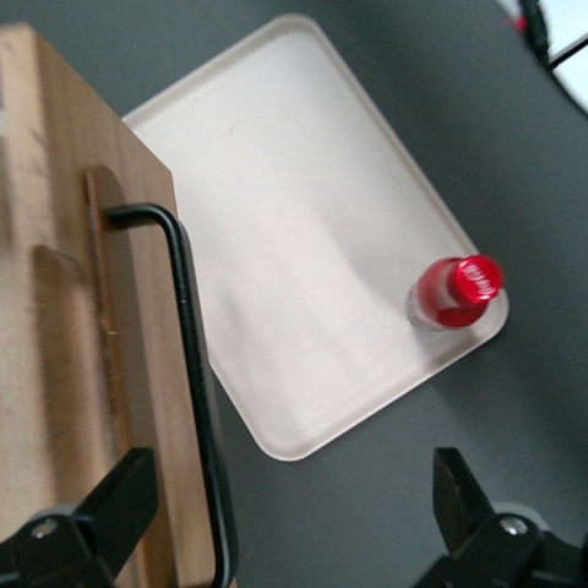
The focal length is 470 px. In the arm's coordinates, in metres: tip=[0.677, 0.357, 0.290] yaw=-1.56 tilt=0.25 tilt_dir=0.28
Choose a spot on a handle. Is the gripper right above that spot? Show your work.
Handle: at (132, 214)
Where the gripper would land: (333, 385)
Error right in the picture ≈ -0.067 m
Error up in the picture ≈ 0.092 m
Picture right, in the arm's axes = (cos(yaw), sin(yaw)) = (cos(-1.56), sin(-1.56)) = (0.011, -1.000)
Picture up, in the arm's axes = (-sin(yaw), cos(yaw)) = (1.000, 0.011)
Move = error right × picture right + error up × picture up = -0.067 × (0.011, -1.000) + 0.092 × (1.000, 0.011) = (0.091, 0.068) m
New position = tip + move = (0.677, 0.357) + (0.091, 0.068) = (0.768, 0.425) m
Length of the move = √(0.091² + 0.068²) = 0.114 m
Lined up (within 0.02 m)? 0.114 ≥ 0.02, so no
